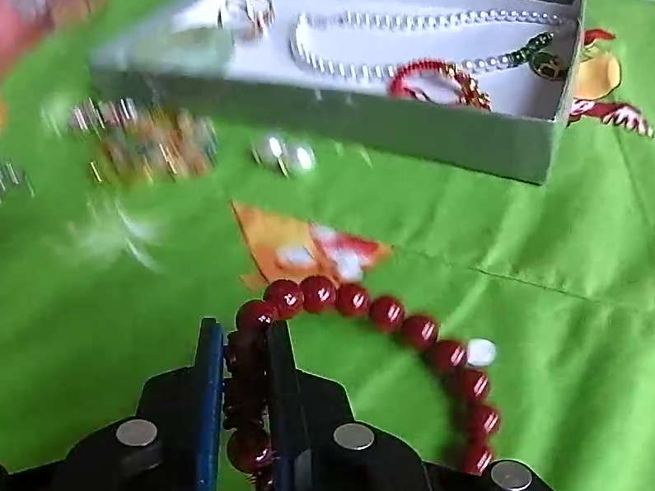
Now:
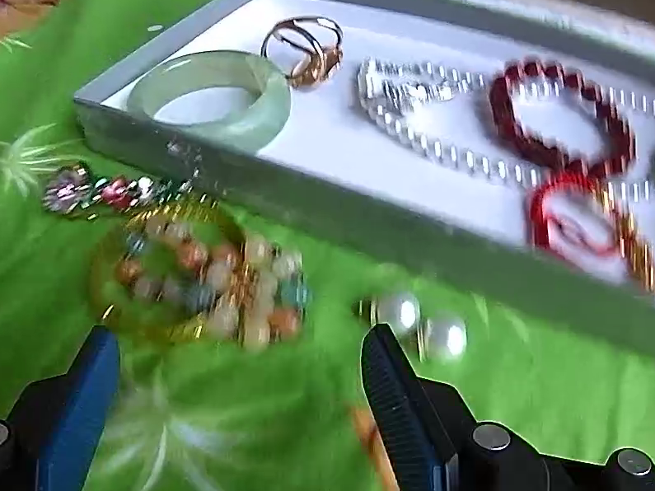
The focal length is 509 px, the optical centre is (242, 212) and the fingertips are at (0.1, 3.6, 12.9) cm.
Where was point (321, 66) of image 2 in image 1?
[259, 23]
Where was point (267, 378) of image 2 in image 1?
[184, 195]
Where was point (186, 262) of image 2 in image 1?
[145, 139]
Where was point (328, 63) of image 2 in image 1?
[263, 22]
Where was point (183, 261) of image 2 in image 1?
[143, 139]
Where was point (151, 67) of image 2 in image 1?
[138, 39]
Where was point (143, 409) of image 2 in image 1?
[106, 216]
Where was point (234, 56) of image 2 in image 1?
[200, 26]
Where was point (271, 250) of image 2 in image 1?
[193, 121]
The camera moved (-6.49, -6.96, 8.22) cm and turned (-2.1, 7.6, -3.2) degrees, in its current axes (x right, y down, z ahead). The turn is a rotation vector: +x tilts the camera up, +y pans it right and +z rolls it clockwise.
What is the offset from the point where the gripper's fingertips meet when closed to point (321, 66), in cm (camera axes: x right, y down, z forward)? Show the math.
Match in image 1: (259, 23)
Lens distortion: small
With the camera's turn undone = (259, 23) rotated by (2.1, -7.6, 3.2) degrees = (202, 0)
Parallax in x = 202 - 321 = -119 px
Pixels from centre = 202 - 242 = -40 px
Depth = (focal length × move right - pixels from centre × move ahead) / parallax = (509 × (-6.49) - (-40) × 8.22) / (-119) = (-3303.41 - (-328.8)) / (-119) = -2974.61 / (-119) = 25.0 cm
Right of the camera ≈ 4.0 cm
Down from the camera ≈ -7.5 cm
From the fingertips = (right, down, depth) - fingertips = (4.0, -7.5, 25.0) - (0.1, 3.6, 12.9) = (3.9, -11.1, 12.1) cm
Between the fingers? no
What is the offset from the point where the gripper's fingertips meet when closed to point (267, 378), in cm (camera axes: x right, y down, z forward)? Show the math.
Match in image 1: (184, 195)
Lens distortion: small
With the camera's turn undone = (184, 195) rotated by (2.1, -7.6, 3.2) degrees = (116, 170)
Parallax in y = 170 - 378 = -208 px
Pixels from centre = 170 - 212 = -42 px
Depth = (focal length × move down - pixels from centre × move ahead) / parallax = (509 × (-6.96) - (-42) × 8.22) / (-208) = (-3542.64 - (-345.24)) / (-208) = -3197.4 / (-208) = 15.4 cm
Right of the camera ≈ 0.8 cm
Down from the camera ≈ 5.2 cm
From the fingertips = (right, down, depth) - fingertips = (0.8, 5.2, 15.4) - (0.1, 3.6, 12.9) = (0.7, 1.6, 2.5) cm
Between the fingers? no
